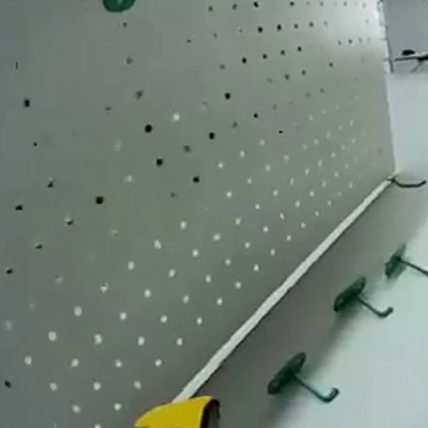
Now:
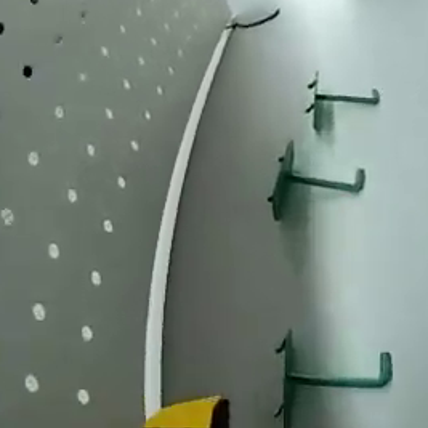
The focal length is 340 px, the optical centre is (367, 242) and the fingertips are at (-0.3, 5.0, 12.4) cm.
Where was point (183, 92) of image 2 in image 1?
[330, 216]
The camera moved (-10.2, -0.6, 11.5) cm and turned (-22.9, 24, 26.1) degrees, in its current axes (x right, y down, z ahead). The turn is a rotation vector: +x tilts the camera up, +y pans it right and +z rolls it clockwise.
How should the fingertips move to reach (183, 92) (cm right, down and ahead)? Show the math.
Same point in image 1: (330, 216)
Lens distortion: too large to triangulate
Estimated depth ~ 20.4 cm
Right of the camera ~ -13.5 cm
Down from the camera ~ -10.9 cm
Offset = (right, down, depth) - fingertips = (-13.5, -10.9, 20.4) - (-0.3, 5.0, 12.4) = (-13.2, -15.9, 8.0) cm
Between the fingers? no
